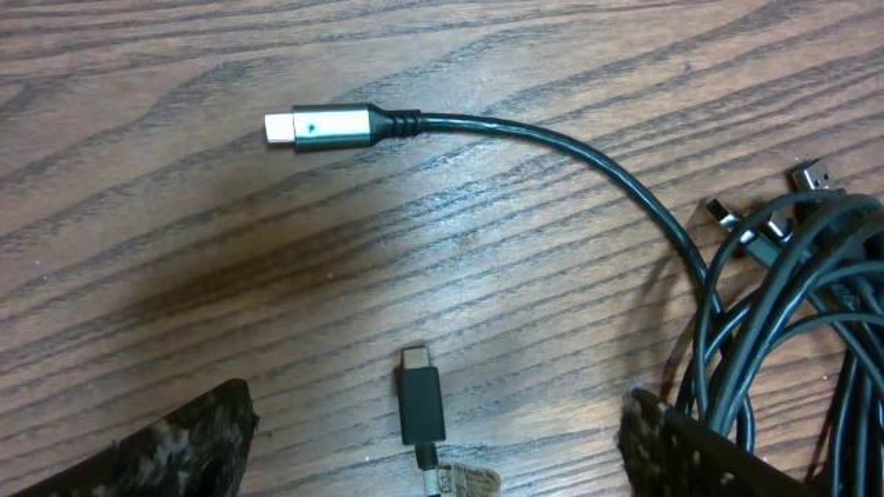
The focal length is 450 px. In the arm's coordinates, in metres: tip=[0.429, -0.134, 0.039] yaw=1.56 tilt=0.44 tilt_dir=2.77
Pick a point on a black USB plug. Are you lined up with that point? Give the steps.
Black USB plug: pixel (421, 418)
Where the gripper would land: (417, 354)
Gap right in the image ≈ 0.001 m
Gap up in the image ≈ -0.016 m
Image right, in the arm's axes = (cos(yaw), sin(yaw)) = (cos(1.56), sin(1.56)) = (0.011, 1.000)
Image up, in the arm's axes = (-sin(yaw), cos(yaw)) = (-1.000, 0.011)
Move = gap right × image right + gap up × image up = 0.001 × (0.011, 1.000) + (-0.016) × (-1.000, 0.011) = (0.016, 0.001) m
Target = tip + move = (0.429, -0.134) + (0.016, 0.001) = (0.445, -0.133) m
Distance to move = √(0.016² + 0.001²) = 0.016 m
Lined up (within 0.02 m)? 0.016 < 0.02, so yes
